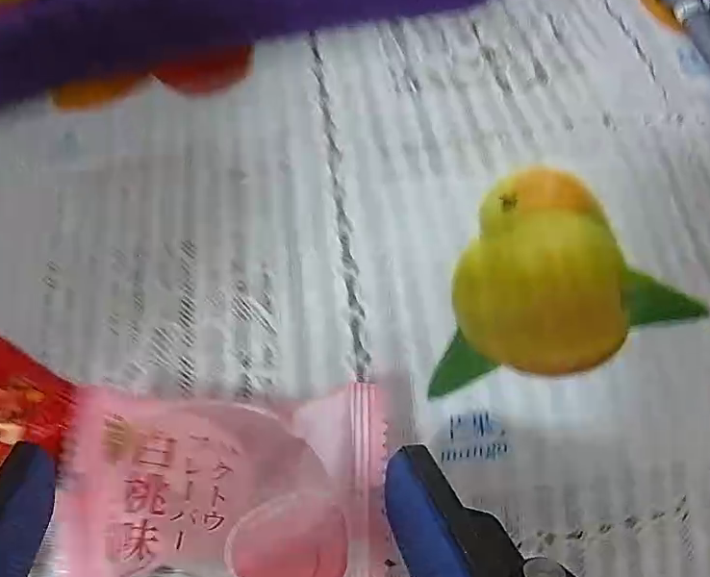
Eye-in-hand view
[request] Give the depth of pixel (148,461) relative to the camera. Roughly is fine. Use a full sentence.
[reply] From where the picture was taken, pixel (148,461) is about 13 centimeters away.
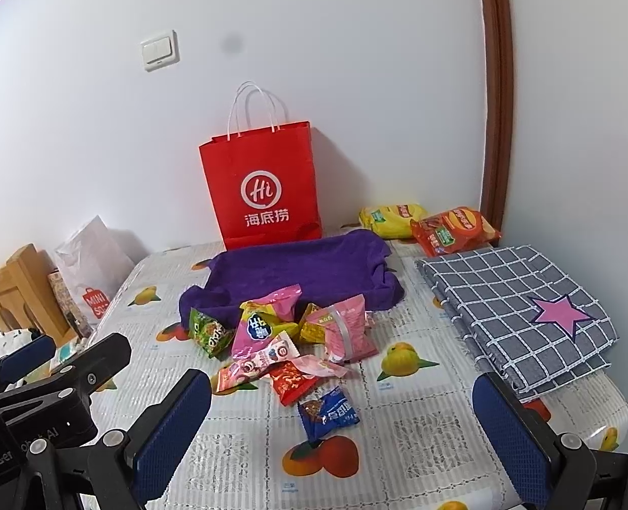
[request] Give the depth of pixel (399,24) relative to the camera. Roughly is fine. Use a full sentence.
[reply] From where the picture was taken, pixel (399,24) is about 55 centimeters away.
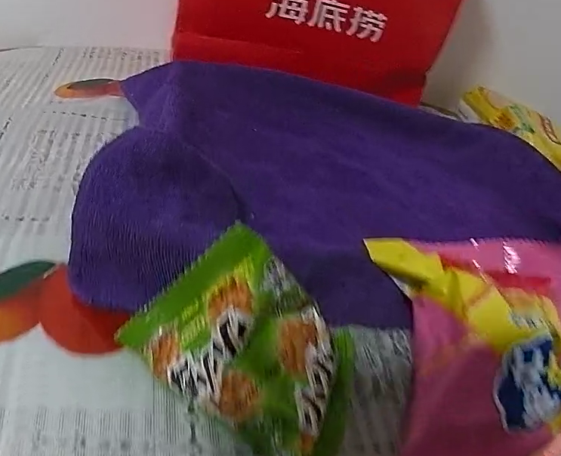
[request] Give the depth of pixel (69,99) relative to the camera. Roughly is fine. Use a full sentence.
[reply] From where the picture was taken, pixel (69,99) is about 33 centimeters away.
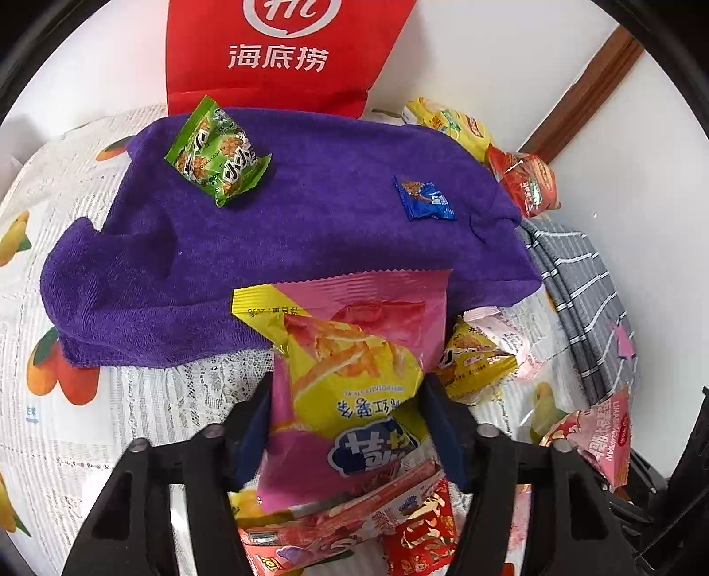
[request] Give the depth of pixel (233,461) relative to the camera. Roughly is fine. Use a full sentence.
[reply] From where the picture was taken, pixel (233,461) is about 6 centimeters away.
